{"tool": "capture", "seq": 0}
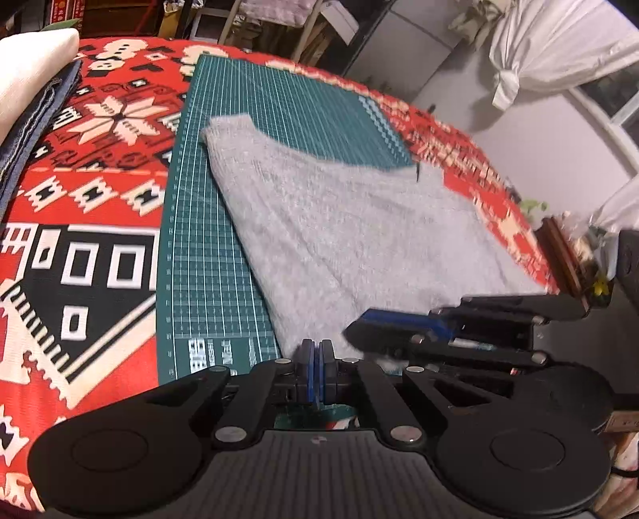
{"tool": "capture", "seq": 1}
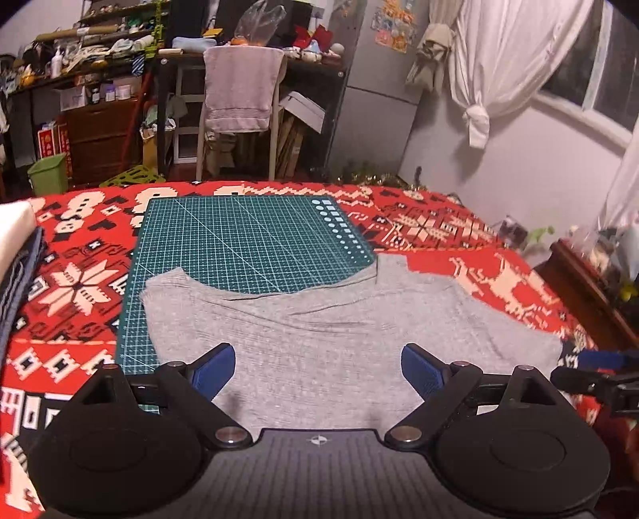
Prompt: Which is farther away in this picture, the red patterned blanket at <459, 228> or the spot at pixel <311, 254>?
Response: red patterned blanket at <459, 228>

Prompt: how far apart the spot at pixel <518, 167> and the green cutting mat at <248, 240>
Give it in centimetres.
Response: 130

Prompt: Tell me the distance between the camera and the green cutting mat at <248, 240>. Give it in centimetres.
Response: 35

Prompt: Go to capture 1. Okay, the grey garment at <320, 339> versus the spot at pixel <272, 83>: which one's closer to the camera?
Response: grey garment at <320, 339>

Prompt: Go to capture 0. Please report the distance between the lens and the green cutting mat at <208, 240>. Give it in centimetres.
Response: 18

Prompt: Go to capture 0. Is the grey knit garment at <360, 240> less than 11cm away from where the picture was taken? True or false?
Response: false

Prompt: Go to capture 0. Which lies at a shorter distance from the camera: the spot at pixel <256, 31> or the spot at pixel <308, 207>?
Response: spot at pixel <308, 207>

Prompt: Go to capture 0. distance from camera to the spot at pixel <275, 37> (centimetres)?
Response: 113

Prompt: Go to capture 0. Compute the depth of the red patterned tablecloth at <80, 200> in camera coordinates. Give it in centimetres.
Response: 15

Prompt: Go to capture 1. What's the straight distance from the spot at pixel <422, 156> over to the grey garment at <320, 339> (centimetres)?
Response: 172

